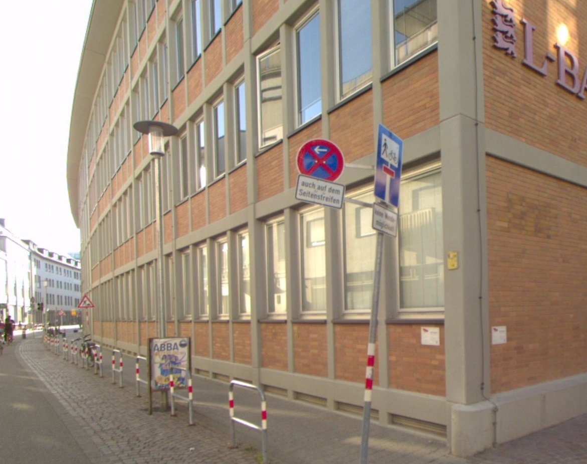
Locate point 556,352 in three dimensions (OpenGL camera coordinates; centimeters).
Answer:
(368, -163, -565)

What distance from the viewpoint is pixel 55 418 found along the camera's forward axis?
330 inches

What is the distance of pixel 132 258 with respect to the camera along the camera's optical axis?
757 inches

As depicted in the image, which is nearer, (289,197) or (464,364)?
(289,197)

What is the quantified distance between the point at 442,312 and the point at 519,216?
5.84 ft

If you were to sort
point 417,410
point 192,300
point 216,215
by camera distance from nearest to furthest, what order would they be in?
point 417,410 < point 216,215 < point 192,300

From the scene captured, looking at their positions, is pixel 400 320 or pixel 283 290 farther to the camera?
pixel 283 290

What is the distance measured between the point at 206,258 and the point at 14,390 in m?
5.52

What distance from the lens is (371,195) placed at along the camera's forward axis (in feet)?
11.6

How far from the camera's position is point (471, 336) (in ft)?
15.3

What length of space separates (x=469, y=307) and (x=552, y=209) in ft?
7.68

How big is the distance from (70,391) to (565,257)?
11.2m

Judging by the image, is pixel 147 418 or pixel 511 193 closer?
pixel 511 193

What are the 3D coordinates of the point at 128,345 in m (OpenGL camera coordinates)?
(-6.49, -4.72, -19.74)

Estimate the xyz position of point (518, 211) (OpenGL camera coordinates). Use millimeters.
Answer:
(2867, 293, -5502)

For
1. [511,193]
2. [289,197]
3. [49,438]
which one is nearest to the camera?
[289,197]

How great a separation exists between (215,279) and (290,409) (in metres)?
4.49

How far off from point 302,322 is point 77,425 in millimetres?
3953

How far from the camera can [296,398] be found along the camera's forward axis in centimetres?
754

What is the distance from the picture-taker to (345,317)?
6850 mm

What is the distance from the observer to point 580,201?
638 centimetres

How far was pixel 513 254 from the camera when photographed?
538 cm

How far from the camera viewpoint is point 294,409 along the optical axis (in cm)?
767
